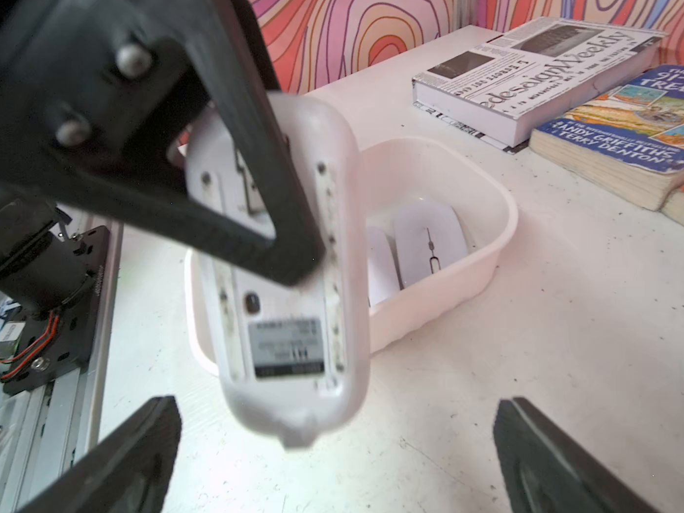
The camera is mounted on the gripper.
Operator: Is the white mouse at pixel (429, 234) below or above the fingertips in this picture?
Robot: Above
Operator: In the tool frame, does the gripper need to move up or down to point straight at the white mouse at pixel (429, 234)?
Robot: down
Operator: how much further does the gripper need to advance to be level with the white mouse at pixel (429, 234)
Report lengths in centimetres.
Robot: 18.9
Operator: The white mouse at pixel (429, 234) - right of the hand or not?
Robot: Yes
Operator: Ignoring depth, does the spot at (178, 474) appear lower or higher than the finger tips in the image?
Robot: Lower
